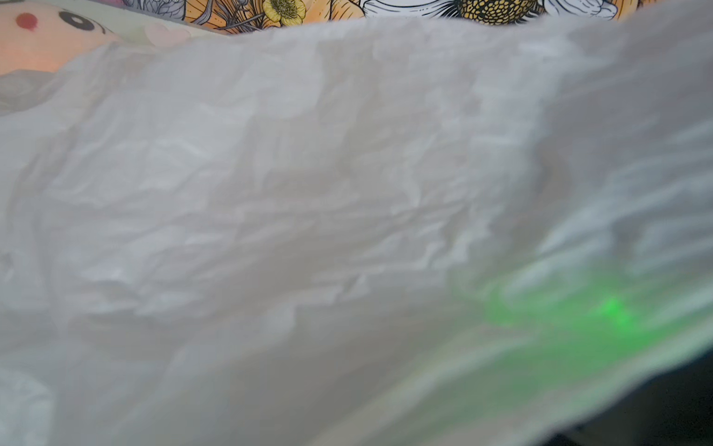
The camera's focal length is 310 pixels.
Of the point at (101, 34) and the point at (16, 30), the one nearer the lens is the point at (16, 30).
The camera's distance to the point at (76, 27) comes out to 0.25 m.
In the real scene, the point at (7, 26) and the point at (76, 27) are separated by 0.04 m, point to point.
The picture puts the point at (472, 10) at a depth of 0.43 m.
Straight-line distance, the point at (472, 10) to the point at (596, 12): 0.18 m.
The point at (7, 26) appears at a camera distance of 0.23 m.
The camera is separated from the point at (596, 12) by 0.43 m.
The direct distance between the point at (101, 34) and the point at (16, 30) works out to 0.05 m.
